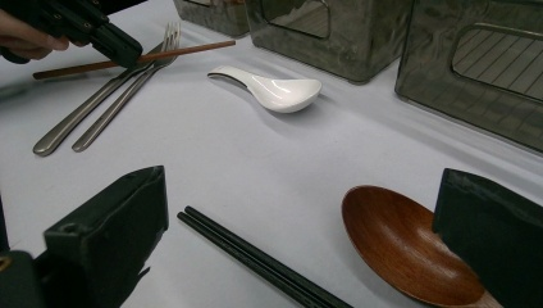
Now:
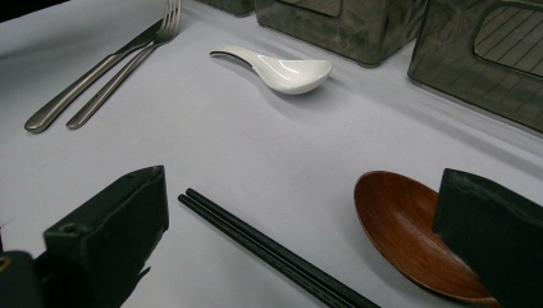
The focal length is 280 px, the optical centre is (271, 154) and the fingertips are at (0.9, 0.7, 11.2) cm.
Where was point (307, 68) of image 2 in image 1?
[299, 87]
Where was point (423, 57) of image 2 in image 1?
[408, 74]
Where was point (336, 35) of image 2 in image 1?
[326, 54]
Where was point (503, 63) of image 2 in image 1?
[482, 80]
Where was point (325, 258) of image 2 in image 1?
[316, 270]
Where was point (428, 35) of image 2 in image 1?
[411, 54]
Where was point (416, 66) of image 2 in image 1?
[402, 83]
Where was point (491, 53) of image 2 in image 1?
[470, 71]
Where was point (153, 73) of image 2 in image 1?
[153, 95]
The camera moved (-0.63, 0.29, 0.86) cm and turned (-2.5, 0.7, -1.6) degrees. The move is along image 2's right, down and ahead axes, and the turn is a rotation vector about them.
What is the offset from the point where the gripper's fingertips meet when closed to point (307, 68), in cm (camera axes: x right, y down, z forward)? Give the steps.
In image 1: (299, 87)
Lens distortion: small
With the camera's turn undone = (299, 87) rotated by (2.5, -0.7, 1.6) degrees = (298, 75)
Parallax in x = 298 - 307 = -9 px, too small to triangulate
Depth ≈ 20.3 cm
Right of the camera = (x - centre x) · depth / focal length = (307 - 271) · 20.3 / 280 = 2.6 cm
Down from the camera = (y - centre y) · depth / focal length = (68 - 154) · 20.3 / 280 = -6.2 cm
From the fingertips = (right, down, depth) - fingertips = (2.6, -6.2, 20.3) - (0.9, 0.7, 11.2) = (1.7, -6.9, 9.1) cm
Would the fingertips close on that exact spot? no
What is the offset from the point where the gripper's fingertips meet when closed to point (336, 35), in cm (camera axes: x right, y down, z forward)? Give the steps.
In image 1: (326, 54)
Lens distortion: small
With the camera's turn undone = (326, 54) rotated by (2.5, -0.7, 1.6) degrees = (326, 42)
Parallax in x = 326 - 336 = -10 px
Pixels from centre = 326 - 271 = 55 px
Depth = (focal length · move right - pixels from centre · move ahead) / parallax = (280 · (-0.63) - 55 · 0.86) / (-10) = (-176.4 - 47.3) / (-10) = -223.7 / (-10) = 22.4 cm
Right of the camera = (x - centre x) · depth / focal length = (336 - 271) · 22.4 / 280 = 5.2 cm
Down from the camera = (y - centre y) · depth / focal length = (35 - 154) · 22.4 / 280 = -9.5 cm
From the fingertips = (right, down, depth) - fingertips = (5.2, -9.5, 22.4) - (0.9, 0.7, 11.2) = (4.3, -10.2, 11.2) cm
Would the fingertips close on that exact spot? no
